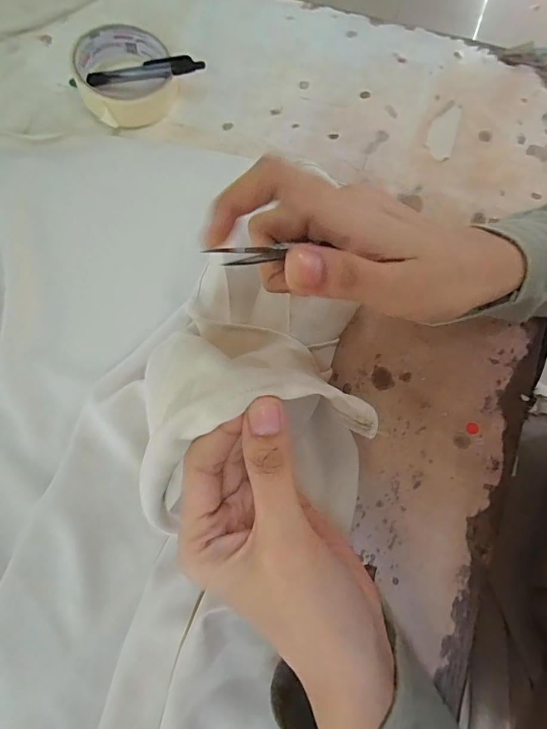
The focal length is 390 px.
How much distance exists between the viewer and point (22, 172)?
13.10 inches

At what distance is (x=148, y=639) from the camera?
0.691 ft

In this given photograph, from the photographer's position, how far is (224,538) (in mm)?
160

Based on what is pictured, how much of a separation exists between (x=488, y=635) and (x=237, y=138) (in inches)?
18.97

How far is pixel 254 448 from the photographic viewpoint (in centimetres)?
14.9

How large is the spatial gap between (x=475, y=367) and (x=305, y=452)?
0.464 ft

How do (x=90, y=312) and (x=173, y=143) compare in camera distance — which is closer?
(x=90, y=312)

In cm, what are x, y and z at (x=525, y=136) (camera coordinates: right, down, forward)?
(21.5, -19.5, 33.2)

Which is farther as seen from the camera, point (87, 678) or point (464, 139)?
point (464, 139)

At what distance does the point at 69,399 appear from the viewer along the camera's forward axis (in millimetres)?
275

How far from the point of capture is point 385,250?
16.2 centimetres

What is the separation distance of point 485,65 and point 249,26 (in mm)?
226

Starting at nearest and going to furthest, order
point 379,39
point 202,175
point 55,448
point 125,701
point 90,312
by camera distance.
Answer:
point 125,701
point 55,448
point 90,312
point 202,175
point 379,39

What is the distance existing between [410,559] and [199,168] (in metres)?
0.337

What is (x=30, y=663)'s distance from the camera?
0.219 meters

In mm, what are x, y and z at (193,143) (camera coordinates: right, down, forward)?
(-70, -193, 340)

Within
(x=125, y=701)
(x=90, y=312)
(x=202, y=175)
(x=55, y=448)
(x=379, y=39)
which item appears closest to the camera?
(x=125, y=701)

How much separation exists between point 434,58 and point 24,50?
39.2 cm

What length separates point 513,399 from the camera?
276 millimetres

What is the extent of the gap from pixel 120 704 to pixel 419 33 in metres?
0.564

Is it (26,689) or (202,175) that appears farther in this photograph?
(202,175)

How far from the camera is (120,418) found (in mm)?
261

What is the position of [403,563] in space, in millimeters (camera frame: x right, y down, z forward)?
(83, 127, 248)
